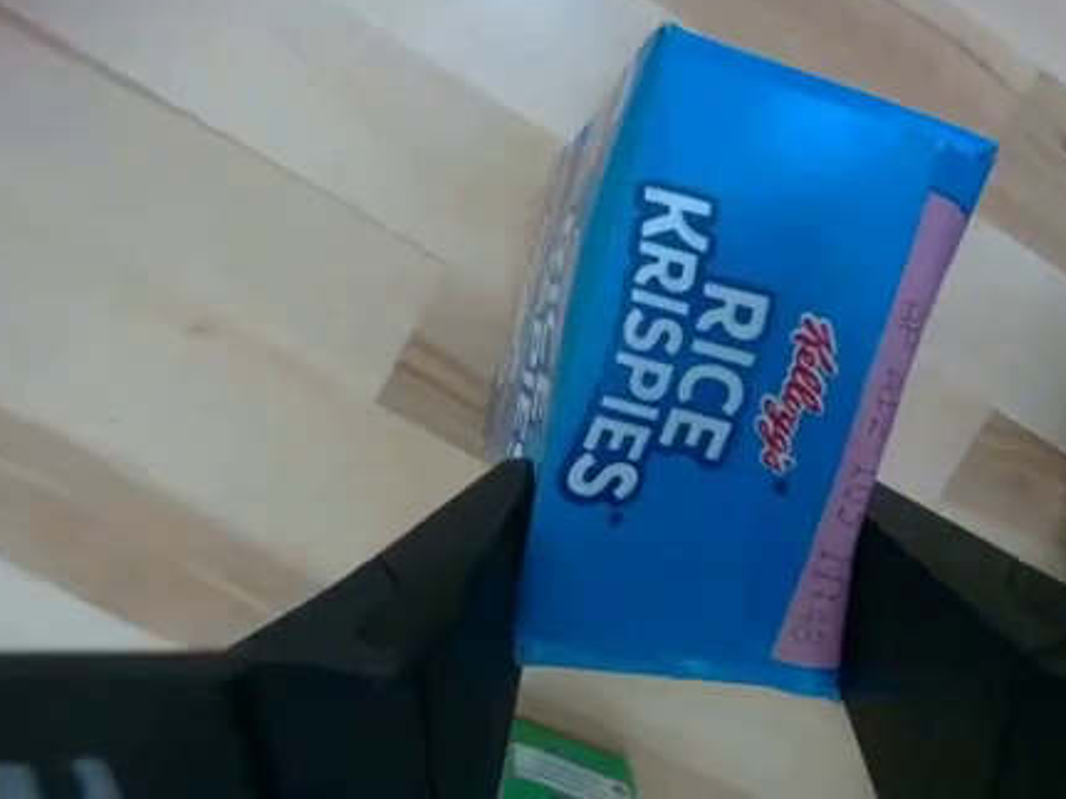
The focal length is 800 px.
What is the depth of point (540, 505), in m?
0.086
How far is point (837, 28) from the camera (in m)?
0.216
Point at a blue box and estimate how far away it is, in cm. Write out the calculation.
Pixel: (763, 201)
Edge pixels: (622, 669), (801, 74)
Apparent size = sqrt((801 - 622)^2 + (669 - 74)^2) = 621 px
True size: about 6.7 cm
Distance from the camera = focal length * true size / apparent size = 800 * 6.7 / 621 = 8.6 cm
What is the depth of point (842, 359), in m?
0.084
